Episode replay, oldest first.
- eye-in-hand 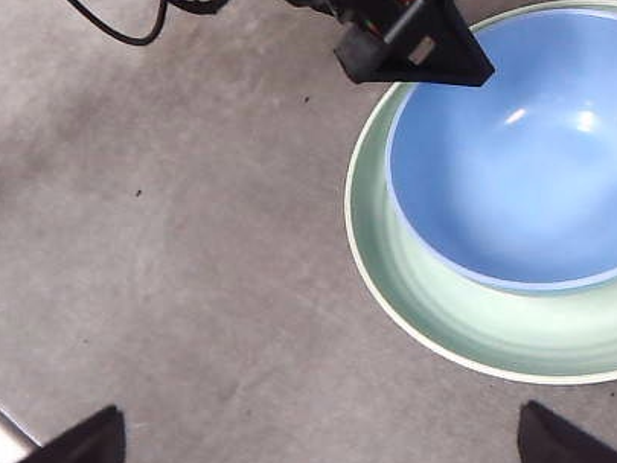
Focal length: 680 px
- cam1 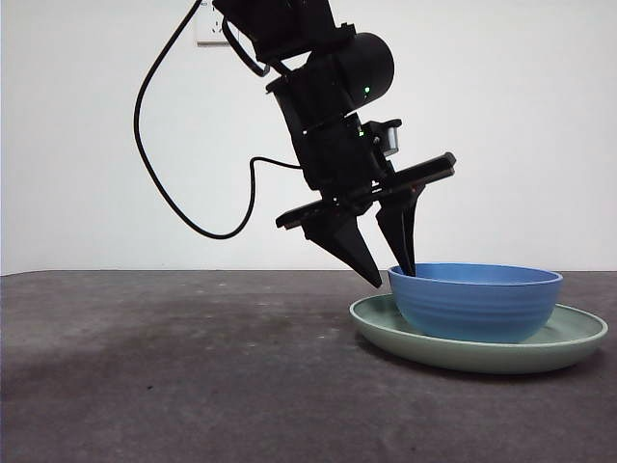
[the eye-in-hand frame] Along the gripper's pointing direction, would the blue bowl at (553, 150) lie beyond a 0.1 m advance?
yes
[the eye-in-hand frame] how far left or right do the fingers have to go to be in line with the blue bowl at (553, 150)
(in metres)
right by 0.119 m
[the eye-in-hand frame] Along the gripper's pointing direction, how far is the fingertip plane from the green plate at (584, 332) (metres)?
~0.174 m
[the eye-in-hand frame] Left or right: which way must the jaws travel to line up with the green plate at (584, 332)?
right
